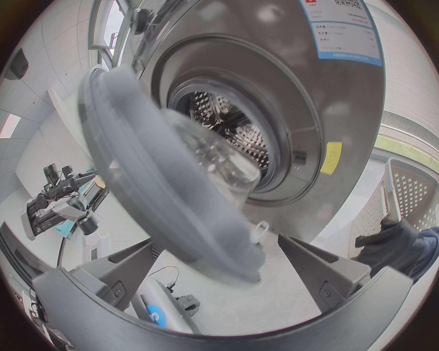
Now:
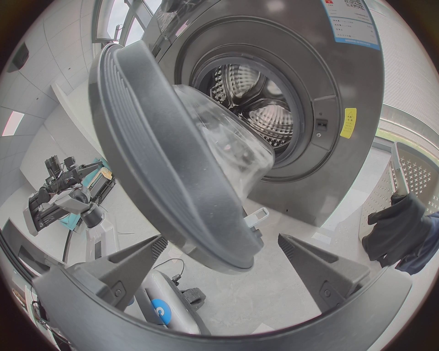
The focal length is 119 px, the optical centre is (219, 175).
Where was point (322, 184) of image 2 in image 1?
[304, 212]
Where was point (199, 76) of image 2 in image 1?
[174, 102]
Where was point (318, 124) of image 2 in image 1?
[295, 157]
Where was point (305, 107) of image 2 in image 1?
[281, 139]
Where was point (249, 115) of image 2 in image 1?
[236, 130]
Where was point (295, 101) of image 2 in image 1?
[269, 132]
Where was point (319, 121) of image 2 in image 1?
[296, 154]
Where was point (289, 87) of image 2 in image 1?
[262, 119]
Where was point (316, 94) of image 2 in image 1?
[293, 125]
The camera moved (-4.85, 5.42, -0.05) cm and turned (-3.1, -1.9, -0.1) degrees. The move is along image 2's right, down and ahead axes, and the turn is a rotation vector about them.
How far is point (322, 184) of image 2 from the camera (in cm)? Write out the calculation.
Match in image 1: (304, 212)
Lens distortion: too large to triangulate
Estimated depth ≈ 24.4 cm
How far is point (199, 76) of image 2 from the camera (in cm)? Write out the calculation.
Match in image 1: (174, 102)
Lens distortion: too large to triangulate
Estimated depth ≈ 23.5 cm
